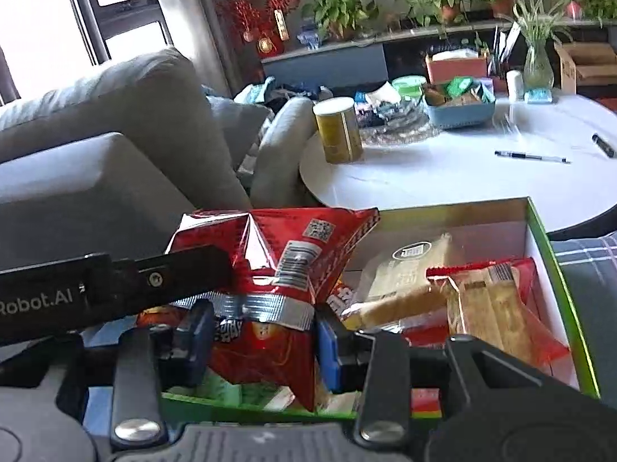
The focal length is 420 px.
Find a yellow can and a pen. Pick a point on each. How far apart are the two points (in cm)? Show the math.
Yellow can: at (336, 116), depth ≈ 77.3 cm
Pen: at (505, 154), depth ≈ 65.3 cm
Difference in the image plane ≈ 30.3 cm
Depth difference = 77.3 - 65.3 = 12.0 cm
Total distance = √(difference in the image plane² + depth difference²) = √(30.3² + 12.0²) = 32.6 cm
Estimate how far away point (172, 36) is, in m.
2.041
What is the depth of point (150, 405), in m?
0.063
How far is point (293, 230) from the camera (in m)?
0.148
